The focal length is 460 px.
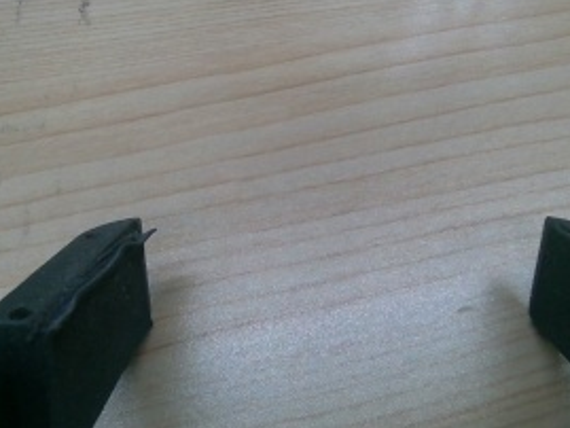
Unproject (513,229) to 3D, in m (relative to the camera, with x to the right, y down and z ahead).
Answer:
(0.055, 0.004, 0.110)

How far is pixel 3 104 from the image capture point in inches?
5.21

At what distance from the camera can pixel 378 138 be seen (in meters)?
0.124

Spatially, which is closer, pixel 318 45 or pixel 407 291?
pixel 407 291

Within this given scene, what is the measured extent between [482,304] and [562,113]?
6.3 cm

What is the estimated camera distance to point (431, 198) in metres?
0.115

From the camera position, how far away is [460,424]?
9.1 cm

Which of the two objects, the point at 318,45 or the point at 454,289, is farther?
the point at 318,45

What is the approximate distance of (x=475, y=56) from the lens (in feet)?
0.448

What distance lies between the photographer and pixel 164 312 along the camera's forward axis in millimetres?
103

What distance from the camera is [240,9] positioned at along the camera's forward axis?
0.148 metres

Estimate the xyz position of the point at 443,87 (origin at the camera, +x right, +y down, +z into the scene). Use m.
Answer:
(0.046, -0.036, 0.132)

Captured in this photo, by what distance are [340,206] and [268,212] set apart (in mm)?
18

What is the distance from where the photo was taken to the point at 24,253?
0.111 m

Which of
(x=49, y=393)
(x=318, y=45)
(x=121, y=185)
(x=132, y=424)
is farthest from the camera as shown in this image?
(x=318, y=45)

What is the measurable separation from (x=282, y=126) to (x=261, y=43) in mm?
32

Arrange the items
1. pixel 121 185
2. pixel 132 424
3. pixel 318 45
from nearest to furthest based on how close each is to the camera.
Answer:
pixel 132 424, pixel 121 185, pixel 318 45

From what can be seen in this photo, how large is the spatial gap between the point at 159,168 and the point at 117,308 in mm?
53

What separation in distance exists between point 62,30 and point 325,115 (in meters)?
0.089

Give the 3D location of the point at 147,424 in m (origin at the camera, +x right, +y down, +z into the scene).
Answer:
(-0.028, 0.043, 0.093)

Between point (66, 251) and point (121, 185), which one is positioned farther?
point (121, 185)

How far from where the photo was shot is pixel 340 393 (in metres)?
0.095
